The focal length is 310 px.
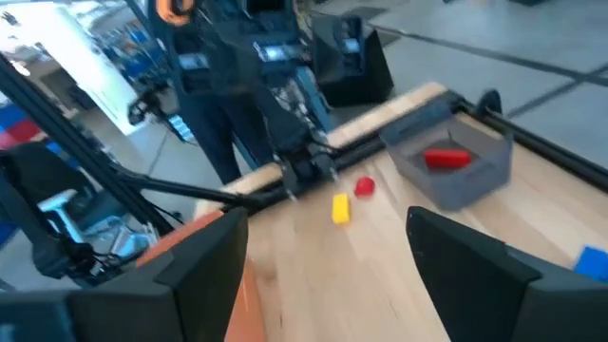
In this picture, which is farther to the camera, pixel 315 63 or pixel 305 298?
pixel 305 298

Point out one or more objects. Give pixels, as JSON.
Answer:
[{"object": "dark bin", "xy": [456, 170]}]

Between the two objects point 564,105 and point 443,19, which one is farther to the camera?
point 443,19

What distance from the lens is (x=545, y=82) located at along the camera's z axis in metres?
1.894

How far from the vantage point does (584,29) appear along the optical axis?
214.2 cm

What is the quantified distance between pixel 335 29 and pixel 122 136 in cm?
591.0

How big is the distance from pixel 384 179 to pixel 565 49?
91.97 inches

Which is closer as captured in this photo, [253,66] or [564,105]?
[253,66]

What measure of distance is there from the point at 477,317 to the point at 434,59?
10.349 feet

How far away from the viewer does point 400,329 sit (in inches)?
14.86

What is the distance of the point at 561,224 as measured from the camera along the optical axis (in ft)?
1.272

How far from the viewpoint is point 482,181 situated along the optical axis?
450 millimetres

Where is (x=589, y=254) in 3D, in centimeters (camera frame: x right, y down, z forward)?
(30.3, 9.1, 32.0)

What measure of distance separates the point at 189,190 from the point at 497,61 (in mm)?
2562

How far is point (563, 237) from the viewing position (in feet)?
1.229

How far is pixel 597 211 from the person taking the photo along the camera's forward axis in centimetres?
38.1

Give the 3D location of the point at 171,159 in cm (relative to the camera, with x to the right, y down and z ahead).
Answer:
(-148.7, -10.6, 346.3)

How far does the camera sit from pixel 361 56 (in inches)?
12.60
